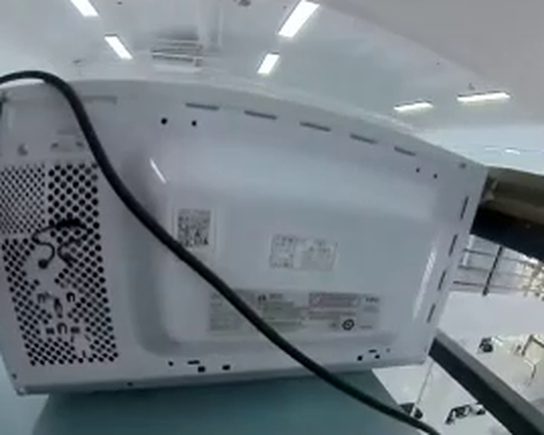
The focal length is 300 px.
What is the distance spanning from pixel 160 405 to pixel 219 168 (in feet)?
0.676

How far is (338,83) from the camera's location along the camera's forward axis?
18.810 feet

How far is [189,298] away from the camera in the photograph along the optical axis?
0.732 ft

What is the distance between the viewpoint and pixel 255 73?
6.209 meters

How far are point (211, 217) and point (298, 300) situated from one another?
88mm

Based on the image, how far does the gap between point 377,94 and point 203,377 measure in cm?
621.7

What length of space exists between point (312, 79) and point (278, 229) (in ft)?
20.354

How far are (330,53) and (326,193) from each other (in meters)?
5.437

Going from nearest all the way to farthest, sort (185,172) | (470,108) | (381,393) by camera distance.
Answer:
1. (185,172)
2. (381,393)
3. (470,108)

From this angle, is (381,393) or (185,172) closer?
(185,172)

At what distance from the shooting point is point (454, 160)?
245 millimetres

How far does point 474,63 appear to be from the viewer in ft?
7.014

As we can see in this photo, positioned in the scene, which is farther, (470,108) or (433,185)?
(470,108)

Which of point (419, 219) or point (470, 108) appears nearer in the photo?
point (419, 219)

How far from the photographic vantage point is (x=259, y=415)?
0.247 m

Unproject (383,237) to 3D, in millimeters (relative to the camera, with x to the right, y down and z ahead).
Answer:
(89, 13, 242)

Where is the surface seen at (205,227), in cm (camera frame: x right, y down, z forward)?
(-4.4, 0.6, 21.5)

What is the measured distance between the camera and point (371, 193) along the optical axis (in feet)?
0.770

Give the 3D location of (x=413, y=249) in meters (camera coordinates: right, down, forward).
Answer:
(0.121, 0.023, 0.249)

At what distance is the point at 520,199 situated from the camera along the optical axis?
8.73 inches

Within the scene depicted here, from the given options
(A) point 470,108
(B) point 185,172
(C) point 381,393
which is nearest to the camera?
(B) point 185,172

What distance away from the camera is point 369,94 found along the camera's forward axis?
18.855ft

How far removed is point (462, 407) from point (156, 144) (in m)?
4.631
